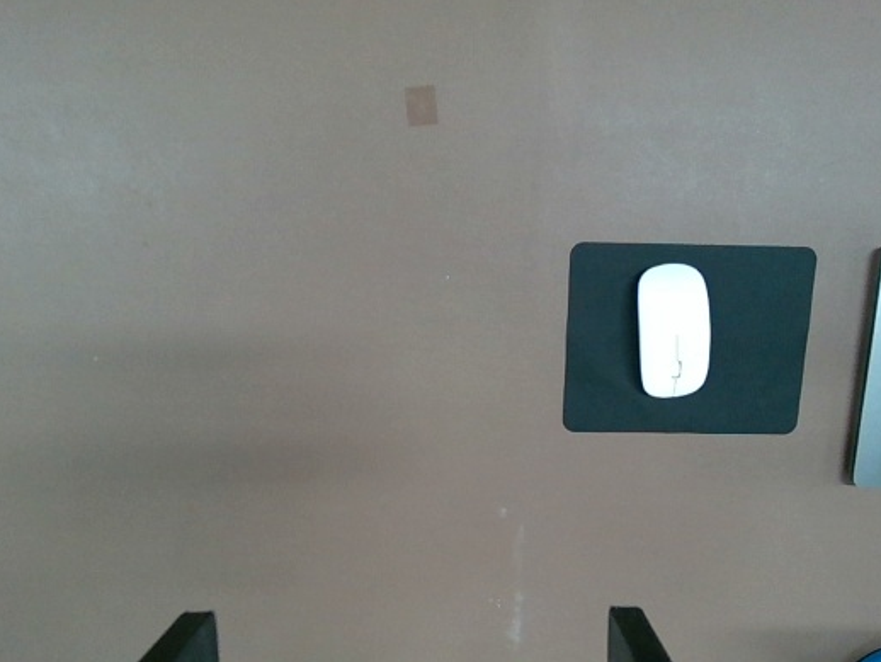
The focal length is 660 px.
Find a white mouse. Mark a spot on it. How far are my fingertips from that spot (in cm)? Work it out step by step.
Where the fingertips would meet: at (416, 620), depth: about 16.4 cm
White mouse: at (674, 296), depth: about 53.7 cm
Ahead = object depth - fingertip depth = 53.7 - 16.4 = 37.3 cm
Right of the fingertips: about 18.7 cm
Down from the fingertips: about -12.3 cm
Straight-line distance = sqrt(ahead^2 + right^2 + down^2) = sqrt(37.3^2 + 18.7^2 + (-12.3)^2) = 43.5 cm
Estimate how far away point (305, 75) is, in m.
0.514
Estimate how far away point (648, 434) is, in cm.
57.7
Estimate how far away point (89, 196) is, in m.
0.532
